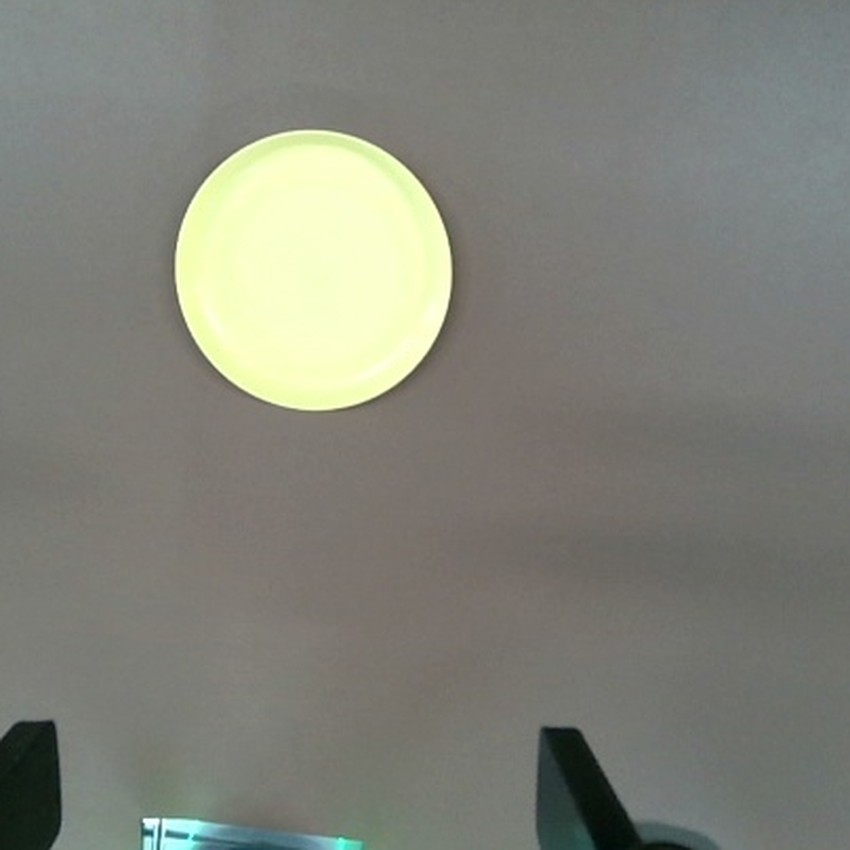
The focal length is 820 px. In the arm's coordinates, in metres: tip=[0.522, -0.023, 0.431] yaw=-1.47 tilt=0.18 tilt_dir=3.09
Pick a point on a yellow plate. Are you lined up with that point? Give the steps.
Yellow plate: at (316, 270)
Going straight down, the gripper lands at: (355, 359)
Error right in the image ~ -0.026 m
Error up in the image ~ 0.063 m
Image right, in the arm's axes = (cos(yaw), sin(yaw)) = (cos(-1.47), sin(-1.47)) = (0.101, -0.995)
Image up, in the arm's axes = (-sin(yaw), cos(yaw)) = (0.995, 0.101)
Move = error right * image right + error up * image up = -0.026 * (0.101, -0.995) + 0.063 * (0.995, 0.101) = (0.060, 0.032) m
Target = tip + move = (0.522, -0.023) + (0.060, 0.032) = (0.582, 0.009) m
Length of the move = sqrt(0.060**2 + 0.032**2) = 0.068 m
Lined up (within 0.02 m)? 0.068 >= 0.02, so no
